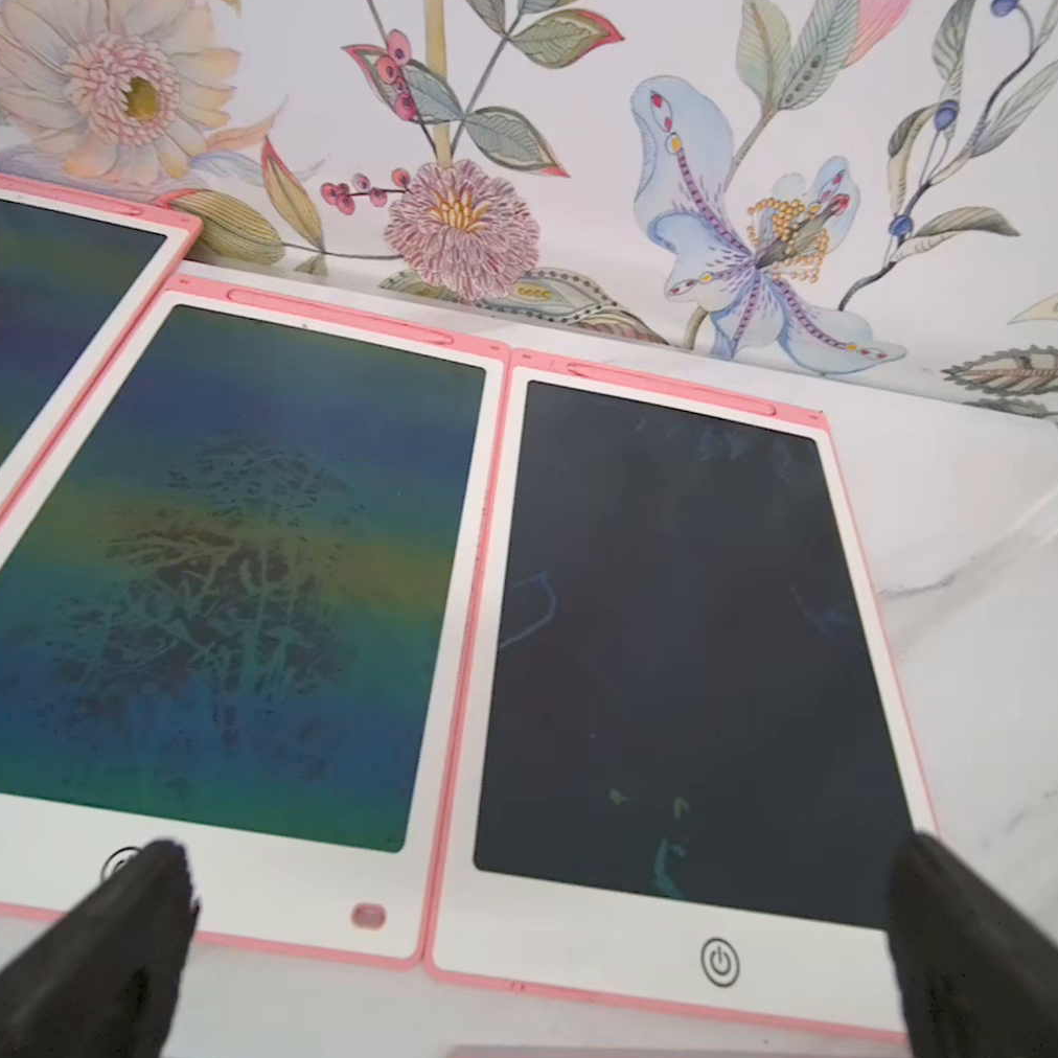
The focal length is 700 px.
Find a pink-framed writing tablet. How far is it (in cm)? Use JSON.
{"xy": [684, 810], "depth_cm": 26.0}
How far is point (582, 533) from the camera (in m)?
0.33
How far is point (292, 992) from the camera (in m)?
0.21
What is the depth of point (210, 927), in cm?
21.0
